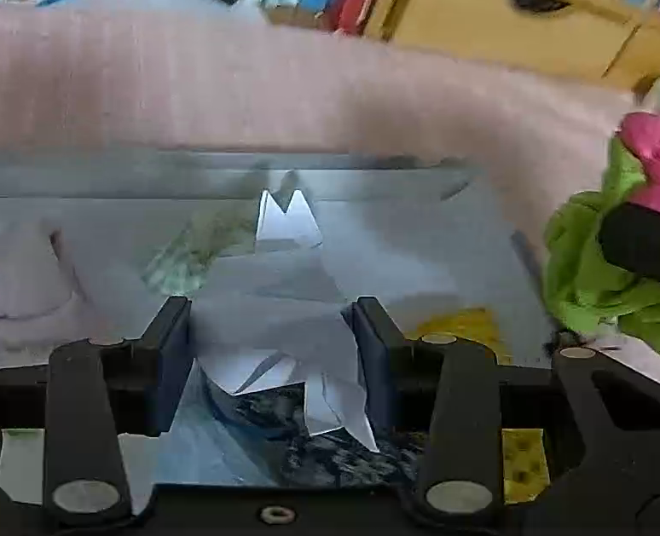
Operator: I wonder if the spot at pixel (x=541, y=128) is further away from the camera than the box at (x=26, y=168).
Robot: Yes
